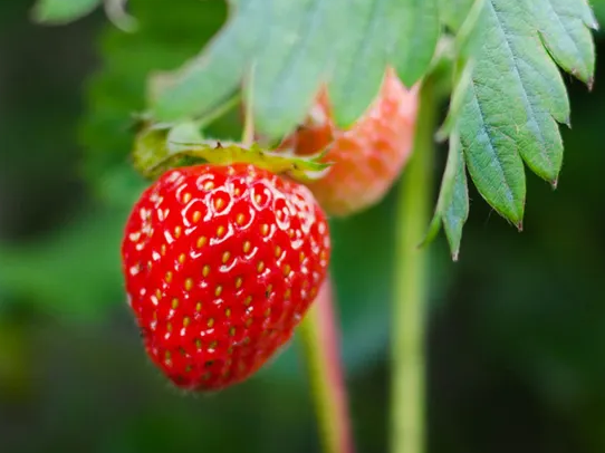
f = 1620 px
Estimate the true distance between the ripe red strawberry at pixel (222, 269) and the strawberry calyx at pixel (203, 150). Give it in m.
0.017

How far is the unripe pink strawberry at pixel (361, 147) away from the surface at (276, 176)? Give it in m.
0.017

For this image, determine the depth of the strawberry calyx. Give it in m.
0.221

For this image, determine the depth of the unripe pink strawberry at pixel (361, 147). Give it in m.
0.233

Looking at this photo, what's the depth of the ripe red strawberry at pixel (222, 269)? Give it in m.
0.217

Determine whether the surface at (551, 86) is positioned at a distance of less than 0.085 m from the camera.
No

camera to the surface at (426, 41) distance pls
Give it in m.
0.203

